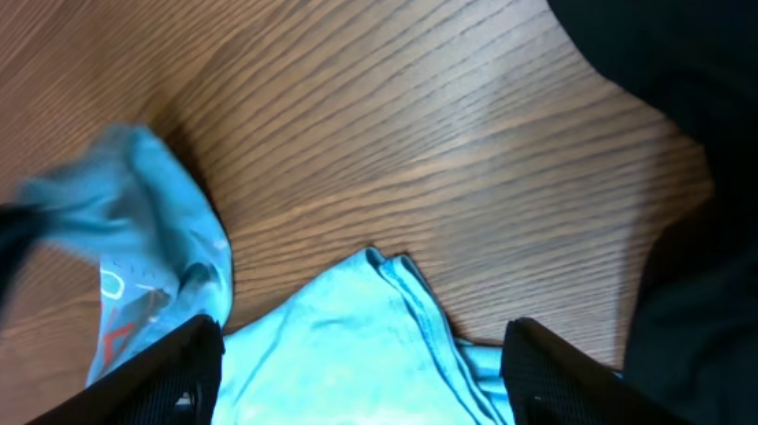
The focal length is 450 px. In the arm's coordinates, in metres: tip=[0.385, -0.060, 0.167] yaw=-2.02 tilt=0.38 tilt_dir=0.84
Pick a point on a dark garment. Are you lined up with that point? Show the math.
Dark garment: at (676, 3)
Going straight down, the gripper lands at: (475, 147)
Gap right in the image ≈ 0.077 m
Gap up in the image ≈ 0.075 m
Image right, in the arm's axes = (cos(yaw), sin(yaw)) = (cos(-2.02), sin(-2.02)) = (-0.434, -0.901)
Image up, in the arm's axes = (-sin(yaw), cos(yaw)) = (0.901, -0.434)
Move = gap right × image right + gap up × image up = 0.077 × (-0.434, -0.901) + 0.075 × (0.901, -0.434) = (0.034, -0.102) m
Target = tip + move = (0.385, -0.060) + (0.034, -0.102) = (0.419, -0.162) m
Length of the move = √(0.034² + (-0.102)²) = 0.108 m
Lined up (within 0.02 m)? 0.108 ≥ 0.02, so no
